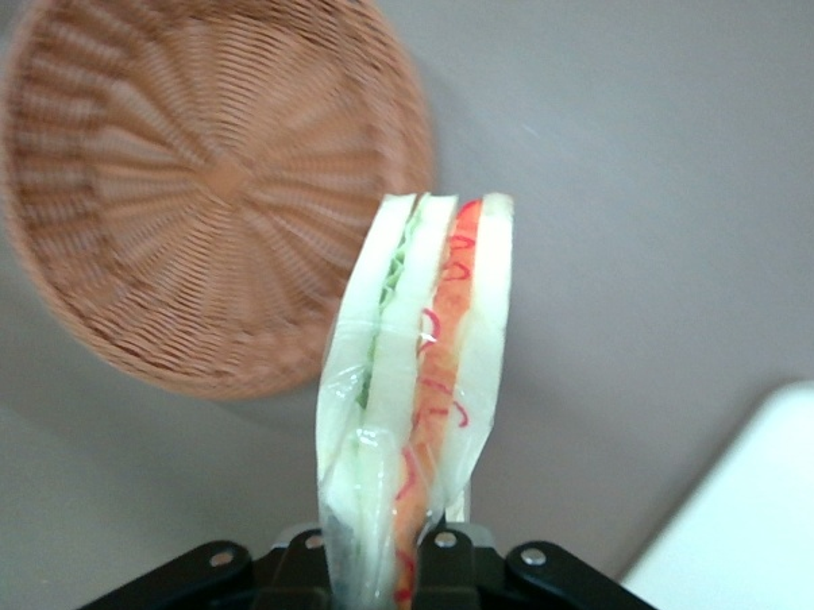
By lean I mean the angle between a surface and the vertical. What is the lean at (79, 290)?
Approx. 34°.
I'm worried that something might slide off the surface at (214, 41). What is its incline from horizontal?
Approx. 1°.
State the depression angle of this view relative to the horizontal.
Approx. 78°.
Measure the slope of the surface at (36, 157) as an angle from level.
Approx. 58°.
